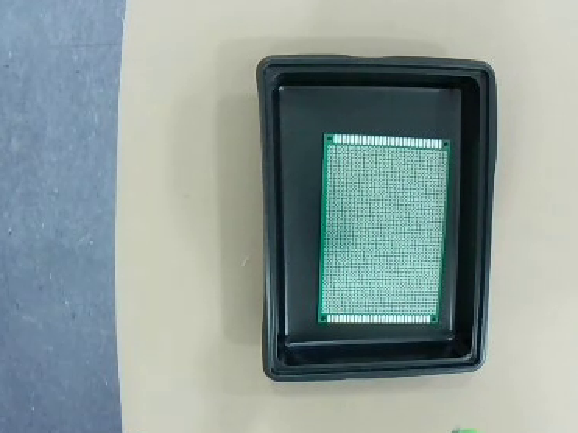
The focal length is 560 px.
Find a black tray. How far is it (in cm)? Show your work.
Position in the image: (312, 95)
Opposite edges: (375, 59), (375, 376)
Apparent span = 376 - 59 = 317 px
Physical span ~ 18.8 cm
Distance from the camera = focal length * physical span / apparent span = 560 * 18.8 / 317 = 33.2 cm
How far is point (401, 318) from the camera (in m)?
0.36
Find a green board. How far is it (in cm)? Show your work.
Position in the image: (384, 181)
Opposite edges: (380, 323), (387, 136)
Apparent span = sqrt((387 - 380)**2 + (323 - 136)**2) = 187 px
Physical span ~ 11.9 cm
Distance from the camera = focal length * physical span / apparent span = 560 * 11.9 / 187 = 35.6 cm
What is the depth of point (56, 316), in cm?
125.2
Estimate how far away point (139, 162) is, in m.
0.34
